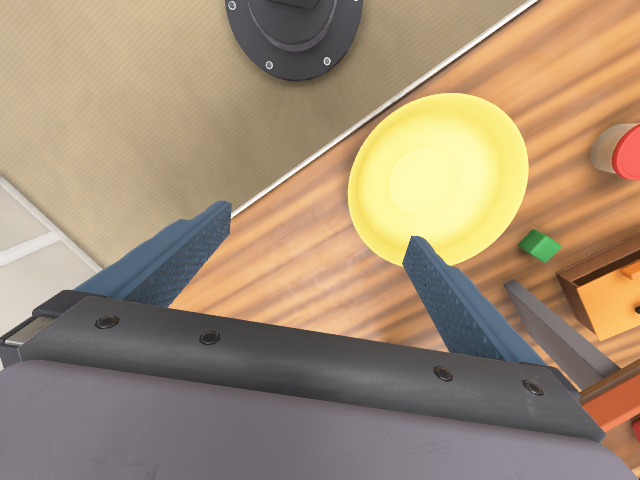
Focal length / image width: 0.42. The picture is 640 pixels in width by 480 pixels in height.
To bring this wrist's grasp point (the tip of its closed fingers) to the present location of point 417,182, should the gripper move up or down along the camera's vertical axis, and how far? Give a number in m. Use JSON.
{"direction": "up", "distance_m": 0.093}

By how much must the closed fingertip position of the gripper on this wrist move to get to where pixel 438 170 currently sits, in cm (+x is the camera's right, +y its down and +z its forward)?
(19.7, -11.2, 27.0)

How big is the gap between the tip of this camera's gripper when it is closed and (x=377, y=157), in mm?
296

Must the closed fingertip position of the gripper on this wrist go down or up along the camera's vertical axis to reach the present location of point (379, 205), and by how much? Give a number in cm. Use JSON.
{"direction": "up", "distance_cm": 5.5}

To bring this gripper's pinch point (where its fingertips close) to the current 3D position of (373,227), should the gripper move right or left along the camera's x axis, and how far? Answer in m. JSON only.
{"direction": "right", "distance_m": 0.092}

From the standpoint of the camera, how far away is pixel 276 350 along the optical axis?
6.9cm

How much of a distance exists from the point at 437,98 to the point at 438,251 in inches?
9.46

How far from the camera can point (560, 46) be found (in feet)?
1.361

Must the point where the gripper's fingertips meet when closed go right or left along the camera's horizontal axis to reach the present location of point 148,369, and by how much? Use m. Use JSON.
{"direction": "left", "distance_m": 0.035}

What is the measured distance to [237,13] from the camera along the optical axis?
1.009 metres

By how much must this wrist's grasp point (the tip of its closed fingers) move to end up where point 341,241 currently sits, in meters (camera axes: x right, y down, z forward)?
(0.040, 0.007, 0.330)

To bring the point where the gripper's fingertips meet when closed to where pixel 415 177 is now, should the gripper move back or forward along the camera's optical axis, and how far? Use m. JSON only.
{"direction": "forward", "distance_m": 0.275}

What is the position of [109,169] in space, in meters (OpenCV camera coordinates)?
(-0.934, -0.313, 1.274)

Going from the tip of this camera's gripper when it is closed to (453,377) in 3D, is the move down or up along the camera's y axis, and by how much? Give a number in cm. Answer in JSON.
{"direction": "down", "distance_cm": 3.9}

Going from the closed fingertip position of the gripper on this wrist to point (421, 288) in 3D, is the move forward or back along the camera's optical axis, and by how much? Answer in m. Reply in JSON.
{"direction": "back", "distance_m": 0.033}

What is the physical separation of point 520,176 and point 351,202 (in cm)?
24.8

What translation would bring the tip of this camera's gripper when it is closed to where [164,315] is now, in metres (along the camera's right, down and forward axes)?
(-0.040, 0.023, -0.135)

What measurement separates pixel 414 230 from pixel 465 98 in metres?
0.215

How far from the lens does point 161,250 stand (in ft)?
0.399

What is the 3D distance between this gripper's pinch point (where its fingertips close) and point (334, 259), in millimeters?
348
